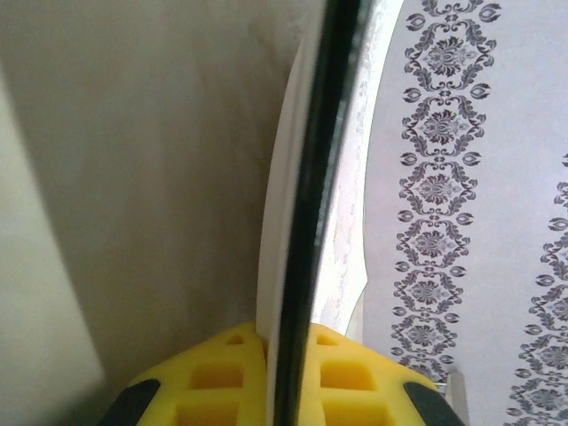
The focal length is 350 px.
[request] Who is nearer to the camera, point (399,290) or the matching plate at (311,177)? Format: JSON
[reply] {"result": "matching plate at (311,177)"}
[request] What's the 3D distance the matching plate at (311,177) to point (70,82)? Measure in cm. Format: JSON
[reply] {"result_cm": 4.2}
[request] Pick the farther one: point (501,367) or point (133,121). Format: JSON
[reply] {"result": "point (501,367)"}
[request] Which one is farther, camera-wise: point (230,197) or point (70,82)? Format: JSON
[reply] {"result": "point (230,197)"}
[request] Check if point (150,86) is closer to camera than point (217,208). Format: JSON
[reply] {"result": true}
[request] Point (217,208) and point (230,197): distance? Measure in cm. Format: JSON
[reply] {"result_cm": 0.8}
